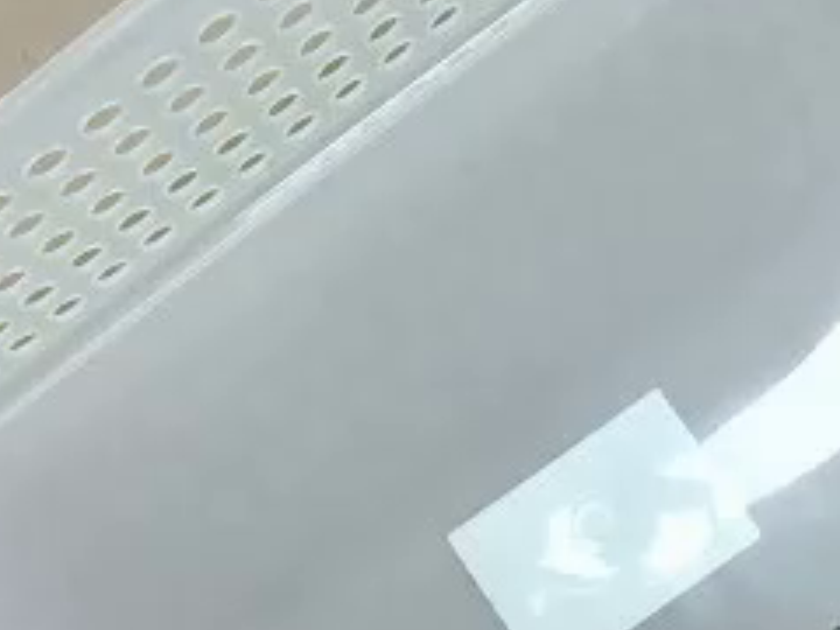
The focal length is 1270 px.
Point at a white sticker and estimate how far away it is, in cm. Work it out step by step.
Pixel: (628, 519)
Edges: (499, 610), (708, 463)
Apparent size = sqrt((708 - 499)^2 + (610 - 463)^2) = 256 px
True size: about 4.9 cm
Distance = focal length * true size / apparent size = 1270 * 4.9 / 256 = 24.3 cm
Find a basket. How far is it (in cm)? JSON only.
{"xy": [785, 169], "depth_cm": 24.2}
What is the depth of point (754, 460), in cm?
23.5
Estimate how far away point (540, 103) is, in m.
0.251
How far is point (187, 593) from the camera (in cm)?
24.8
